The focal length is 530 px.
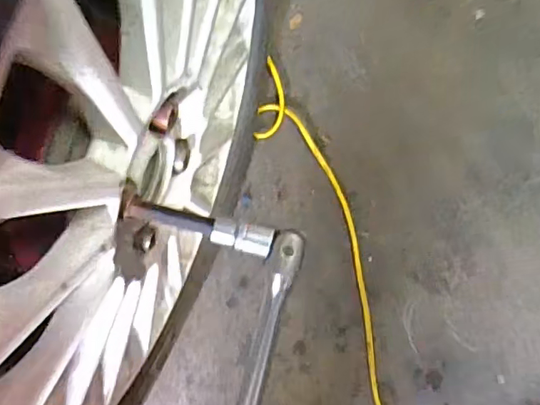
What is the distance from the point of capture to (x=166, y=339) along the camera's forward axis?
1.828 feet

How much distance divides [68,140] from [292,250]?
0.153 meters

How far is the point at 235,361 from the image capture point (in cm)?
63.8

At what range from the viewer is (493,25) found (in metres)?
0.670

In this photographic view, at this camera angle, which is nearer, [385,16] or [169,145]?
[169,145]

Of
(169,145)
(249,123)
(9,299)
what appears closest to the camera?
(9,299)

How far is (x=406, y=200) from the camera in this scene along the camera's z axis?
2.146 feet

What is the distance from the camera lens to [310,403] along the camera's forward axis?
634 millimetres

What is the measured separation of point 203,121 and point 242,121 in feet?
0.533

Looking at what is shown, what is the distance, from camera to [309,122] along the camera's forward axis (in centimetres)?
65.9

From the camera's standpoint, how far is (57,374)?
30.0 cm

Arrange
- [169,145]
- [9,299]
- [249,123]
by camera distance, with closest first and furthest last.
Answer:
[9,299]
[169,145]
[249,123]

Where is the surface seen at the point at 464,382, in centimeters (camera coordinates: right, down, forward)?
(21.9, 20.7, 62.9)

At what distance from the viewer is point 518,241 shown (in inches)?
25.36

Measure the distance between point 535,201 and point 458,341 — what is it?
182mm

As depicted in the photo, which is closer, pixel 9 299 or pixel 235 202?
pixel 9 299

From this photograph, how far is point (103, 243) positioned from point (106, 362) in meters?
0.156

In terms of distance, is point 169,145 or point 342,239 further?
point 342,239

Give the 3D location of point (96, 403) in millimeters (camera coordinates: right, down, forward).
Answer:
(-142, 166, 415)

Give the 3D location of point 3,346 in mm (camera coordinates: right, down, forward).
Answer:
(-123, 67, 229)

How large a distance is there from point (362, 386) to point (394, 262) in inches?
5.95

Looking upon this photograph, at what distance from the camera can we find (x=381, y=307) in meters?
0.638

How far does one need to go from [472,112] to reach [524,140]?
0.066m
